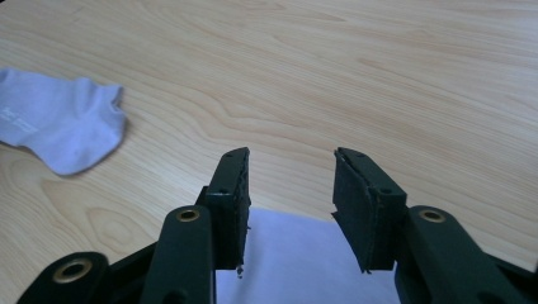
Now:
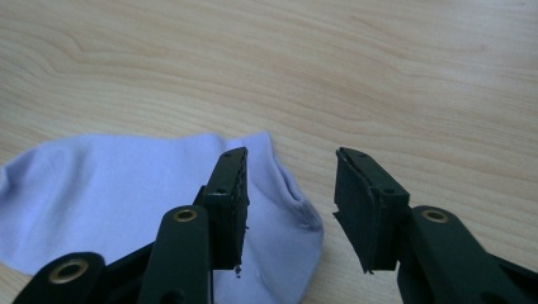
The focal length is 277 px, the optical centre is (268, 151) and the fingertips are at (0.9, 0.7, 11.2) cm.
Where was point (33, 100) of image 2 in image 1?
[191, 164]
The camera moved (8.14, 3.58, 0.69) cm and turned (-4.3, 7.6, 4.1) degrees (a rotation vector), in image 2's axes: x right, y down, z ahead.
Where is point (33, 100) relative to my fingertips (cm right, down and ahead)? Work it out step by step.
Same point in image 1: (191, 164)
Lens distortion: small
Without the rotation = (191, 164) rotated by (4.3, -7.6, -4.1) degrees = (150, 150)
Shift in x = 150 - 33 = 117 px
Pixels from centre = 150 - 268 = -118 px
Depth = (focal length · move right - pixels from centre · move ahead) / shift = (277 · 8.14 - (-118) · 0.69) / 117 = (2254.78 - (-81.42)) / 117 = 2336.2 / 117 = 20.0 cm
Right of the camera ≈ -17.2 cm
Down from the camera ≈ -3.7 cm
Offset = (right, down, depth) - fingertips = (-17.2, -3.7, 20.0) - (0.9, 0.7, 11.2) = (-18.1, -4.4, 8.8) cm
Between the fingers? no
